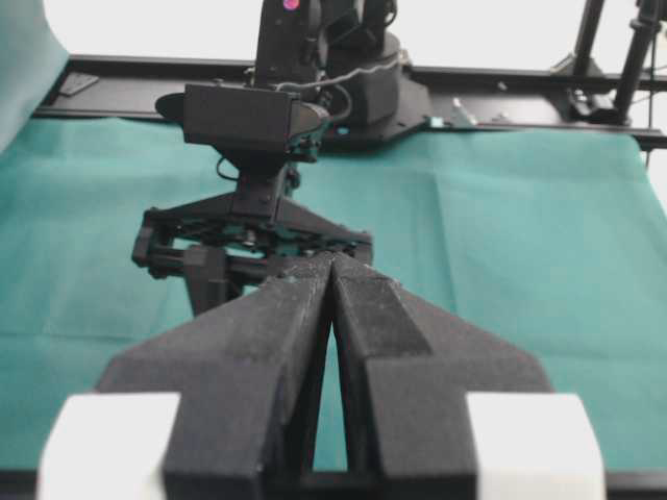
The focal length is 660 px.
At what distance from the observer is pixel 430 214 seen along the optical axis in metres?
0.620

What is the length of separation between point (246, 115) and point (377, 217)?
1.018ft

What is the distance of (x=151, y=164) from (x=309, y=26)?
0.305 meters

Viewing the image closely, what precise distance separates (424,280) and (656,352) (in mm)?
181

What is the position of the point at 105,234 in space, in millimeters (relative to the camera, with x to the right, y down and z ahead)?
(-192, -10, 589)

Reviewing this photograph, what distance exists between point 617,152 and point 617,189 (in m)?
0.067

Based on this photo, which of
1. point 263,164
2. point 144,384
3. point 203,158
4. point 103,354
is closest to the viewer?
point 144,384

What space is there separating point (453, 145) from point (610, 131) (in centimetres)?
18.5

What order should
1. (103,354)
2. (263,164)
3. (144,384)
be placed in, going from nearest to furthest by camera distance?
(144,384) → (263,164) → (103,354)

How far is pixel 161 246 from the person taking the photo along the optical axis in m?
0.366

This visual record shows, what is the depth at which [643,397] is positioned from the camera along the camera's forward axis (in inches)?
18.37

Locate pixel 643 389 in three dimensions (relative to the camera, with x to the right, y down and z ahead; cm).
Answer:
(23.1, 10.3, 47.3)

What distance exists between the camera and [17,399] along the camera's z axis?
449 mm

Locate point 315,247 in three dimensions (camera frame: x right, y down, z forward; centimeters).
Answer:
(-0.3, 0.1, 36.6)

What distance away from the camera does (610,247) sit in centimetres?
58.9

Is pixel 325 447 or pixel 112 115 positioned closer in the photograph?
pixel 325 447

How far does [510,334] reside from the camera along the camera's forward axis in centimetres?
50.5

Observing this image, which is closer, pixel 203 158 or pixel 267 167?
pixel 267 167

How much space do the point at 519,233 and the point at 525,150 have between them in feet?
0.475

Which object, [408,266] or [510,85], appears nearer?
[408,266]

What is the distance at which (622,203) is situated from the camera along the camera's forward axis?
2.106ft

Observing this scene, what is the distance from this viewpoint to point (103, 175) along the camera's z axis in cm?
65.9

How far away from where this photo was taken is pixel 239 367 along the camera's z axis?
58 millimetres
